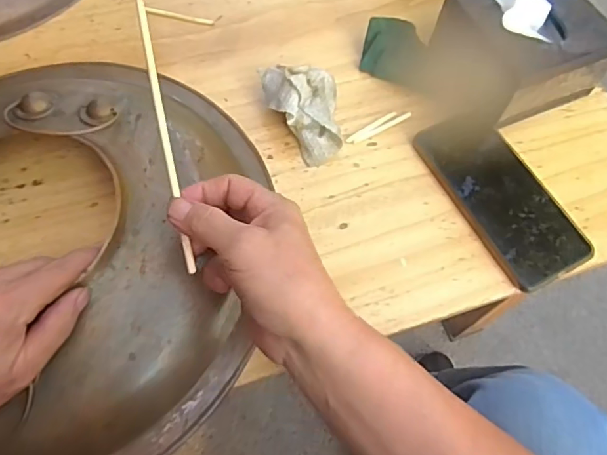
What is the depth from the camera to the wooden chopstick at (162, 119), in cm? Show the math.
Edge pixels: (138, 0), (191, 275)
Real size parallel to the image plane ~ 18.3 cm
Size in the image = sqrt((191 - 138)**2 + (275 - 0)**2) = 280 px
Focal length ~ 520 px
Depth = focal length * real size / size in the image = 520 * 18.3 / 280 = 34.0 cm
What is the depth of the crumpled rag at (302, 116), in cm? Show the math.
Edge pixels: (308, 66), (308, 166)
Real size parallel to the image plane ~ 8.9 cm
Size in the image = 166 - 66 = 100 px
Depth = focal length * real size / size in the image = 520 * 8.9 / 100 = 46.3 cm
